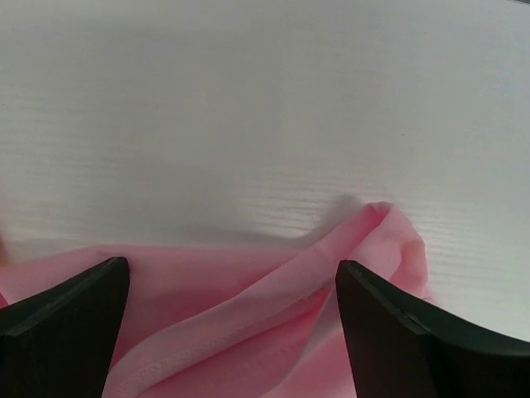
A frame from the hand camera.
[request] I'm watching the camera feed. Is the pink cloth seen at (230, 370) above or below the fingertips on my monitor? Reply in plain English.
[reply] The pink cloth seen at (230, 370) appears below the fingertips in the image.
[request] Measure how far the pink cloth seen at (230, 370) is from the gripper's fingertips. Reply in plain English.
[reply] The gap between the jaw tips and the pink cloth seen at (230, 370) is about 40 mm.
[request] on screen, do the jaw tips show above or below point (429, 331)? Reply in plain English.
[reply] The jaw tips appear above point (429, 331) in the image.
